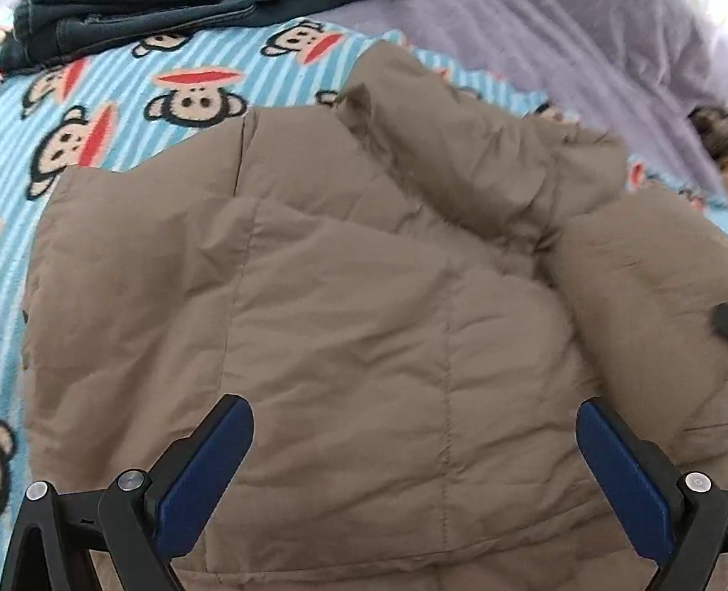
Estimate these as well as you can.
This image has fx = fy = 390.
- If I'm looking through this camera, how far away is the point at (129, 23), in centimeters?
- ~25.4 centimeters
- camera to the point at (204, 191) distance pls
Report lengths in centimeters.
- ~18.4 centimeters
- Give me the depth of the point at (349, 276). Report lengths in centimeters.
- ~17.9 centimeters
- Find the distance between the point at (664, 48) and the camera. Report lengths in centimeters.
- ~50.2 centimeters
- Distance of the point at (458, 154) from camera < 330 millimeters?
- Yep
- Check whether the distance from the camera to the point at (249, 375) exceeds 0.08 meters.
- Yep
